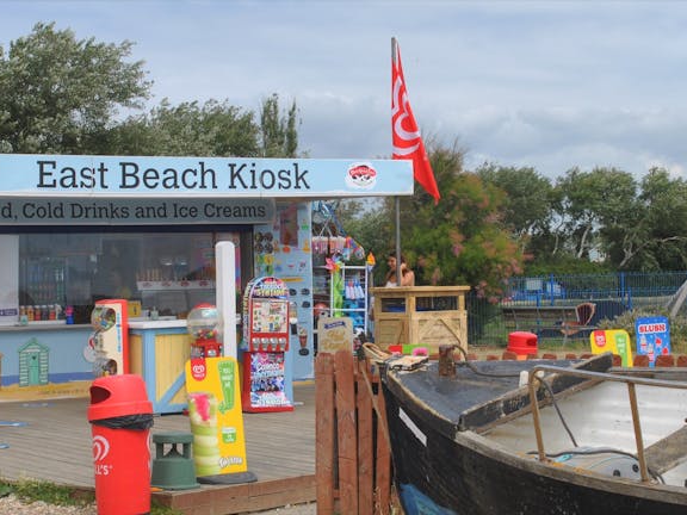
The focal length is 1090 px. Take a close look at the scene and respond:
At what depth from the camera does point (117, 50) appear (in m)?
36.2

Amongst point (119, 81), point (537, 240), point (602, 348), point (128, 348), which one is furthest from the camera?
point (537, 240)

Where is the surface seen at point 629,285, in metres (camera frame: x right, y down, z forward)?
(7.24, 0.71, 27.71)

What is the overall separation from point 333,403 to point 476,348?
1761 cm

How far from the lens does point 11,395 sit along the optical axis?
1415cm

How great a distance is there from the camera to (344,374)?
7142 mm

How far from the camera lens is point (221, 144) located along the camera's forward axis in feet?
150

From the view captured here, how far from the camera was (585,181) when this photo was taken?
2299 inches

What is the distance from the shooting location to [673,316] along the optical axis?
2308 cm

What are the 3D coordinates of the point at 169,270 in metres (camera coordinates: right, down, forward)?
(-2.44, 0.18, 15.24)

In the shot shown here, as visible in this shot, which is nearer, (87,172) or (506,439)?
(506,439)

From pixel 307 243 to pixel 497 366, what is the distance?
8.63 m

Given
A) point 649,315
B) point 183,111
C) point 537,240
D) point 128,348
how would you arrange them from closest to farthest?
1. point 128,348
2. point 649,315
3. point 183,111
4. point 537,240

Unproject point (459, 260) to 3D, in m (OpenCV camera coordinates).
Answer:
(2.74, 0.07, 25.66)

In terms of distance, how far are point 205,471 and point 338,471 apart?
54.4 inches

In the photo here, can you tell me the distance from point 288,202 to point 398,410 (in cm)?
944

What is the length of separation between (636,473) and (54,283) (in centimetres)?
1054

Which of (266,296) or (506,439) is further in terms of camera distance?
(266,296)

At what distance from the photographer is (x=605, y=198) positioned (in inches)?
2258

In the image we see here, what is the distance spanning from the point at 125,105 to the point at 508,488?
32961 mm

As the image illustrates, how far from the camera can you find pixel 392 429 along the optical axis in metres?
6.59

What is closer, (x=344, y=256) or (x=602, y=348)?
(x=602, y=348)

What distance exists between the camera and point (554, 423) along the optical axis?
6.63 m
